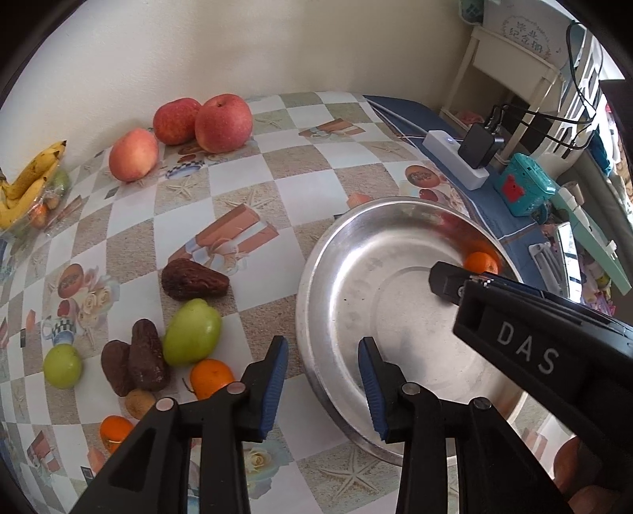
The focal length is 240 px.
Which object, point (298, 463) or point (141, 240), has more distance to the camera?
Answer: It would be point (141, 240).
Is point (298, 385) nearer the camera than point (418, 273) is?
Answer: Yes
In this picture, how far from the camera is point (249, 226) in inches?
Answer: That's 8.4 inches.
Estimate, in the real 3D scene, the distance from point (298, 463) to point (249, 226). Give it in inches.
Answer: Best guess: 8.0 inches.
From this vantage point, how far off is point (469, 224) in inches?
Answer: That's 8.5 inches.
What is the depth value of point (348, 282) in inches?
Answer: That's 8.1 inches.
